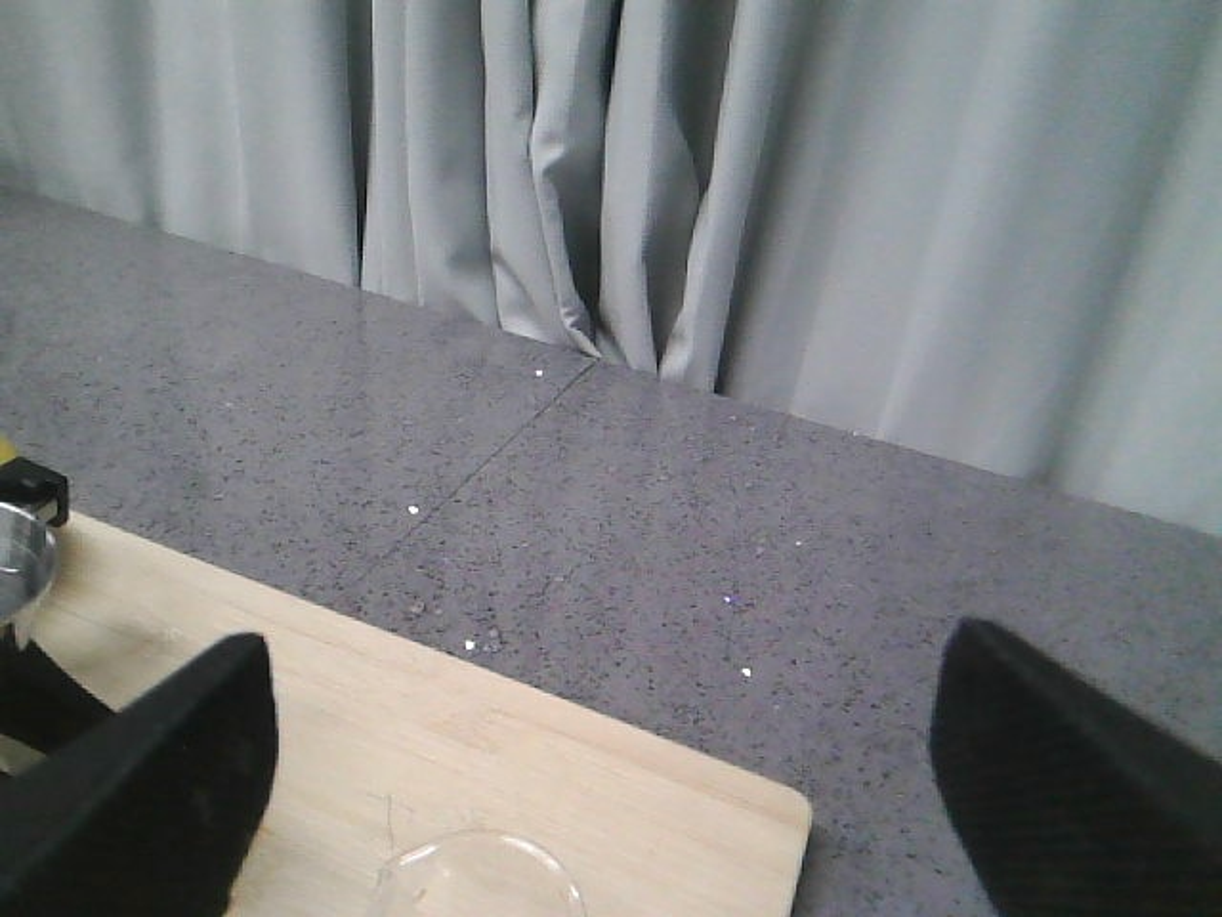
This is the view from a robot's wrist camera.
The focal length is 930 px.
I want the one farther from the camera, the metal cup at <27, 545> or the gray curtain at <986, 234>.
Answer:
The gray curtain.
